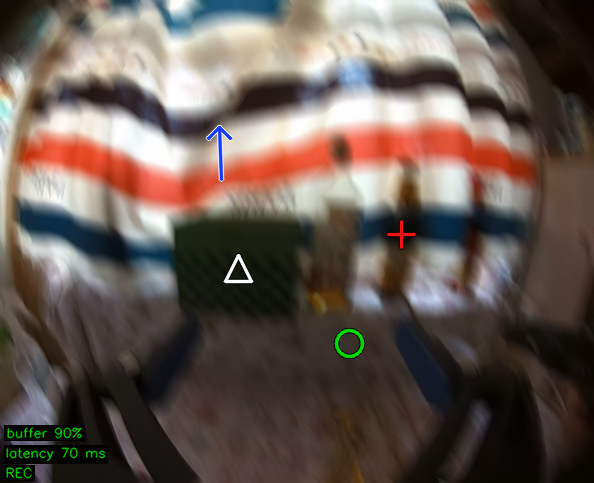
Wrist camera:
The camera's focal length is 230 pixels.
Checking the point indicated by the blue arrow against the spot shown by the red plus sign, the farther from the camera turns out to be the spot shown by the red plus sign.
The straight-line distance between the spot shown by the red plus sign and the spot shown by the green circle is 0.198m.
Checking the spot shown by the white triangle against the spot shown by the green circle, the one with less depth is the spot shown by the white triangle.
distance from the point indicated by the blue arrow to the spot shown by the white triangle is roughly 0.213m
